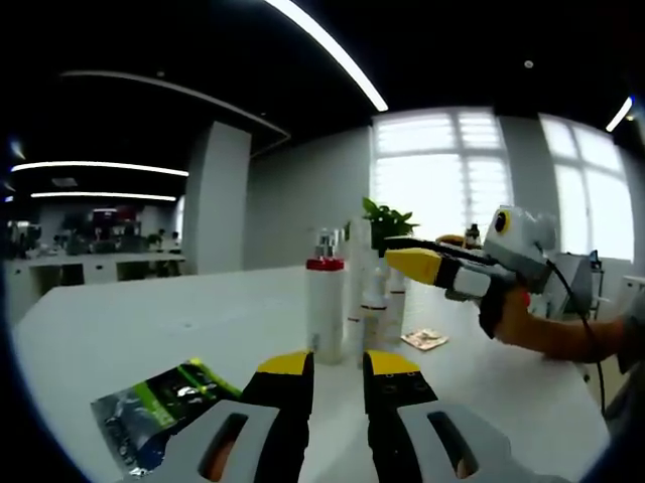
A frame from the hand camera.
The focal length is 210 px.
Estimate depth: the point at (x=334, y=174). Round it.

approximately 273 cm

How far does the red collar at (x=325, y=265) lie from the point of view of this shot? Round it.

approximately 24 cm

Find the real distance, not the image one, between the red collar at (x=325, y=265) and the small flat packet at (x=426, y=338). Round it.

approximately 21 cm

Is the potted plant at (x=388, y=222) or is the small flat packet at (x=426, y=338) the farther one from the camera?

the potted plant

Measure the straight-line distance from the tall white tube at (x=355, y=267) to the potted plant at (x=388, y=222). Round it.

approximately 68 cm

Checking: how far is the tall white tube at (x=355, y=267) from my camera right now? Round it.

approximately 31 cm

Find the distance between the point at (x=221, y=277) and the camera. Round it.

approximately 80 cm

Which is farther out, the point at (x=220, y=295) or the point at (x=229, y=163)?

the point at (x=229, y=163)

